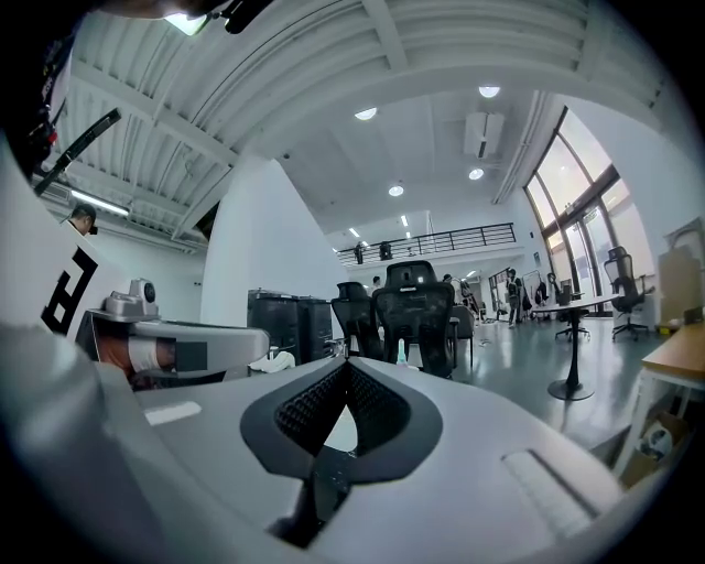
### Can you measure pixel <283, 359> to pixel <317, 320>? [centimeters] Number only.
189.1

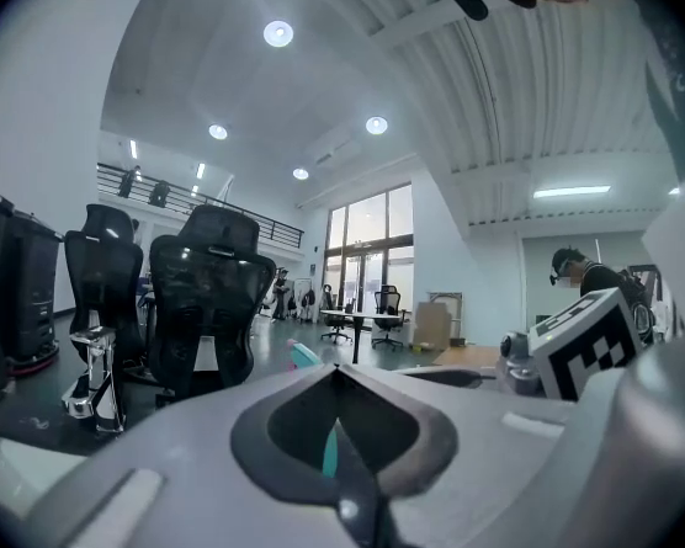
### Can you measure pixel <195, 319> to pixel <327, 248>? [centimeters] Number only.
745.1

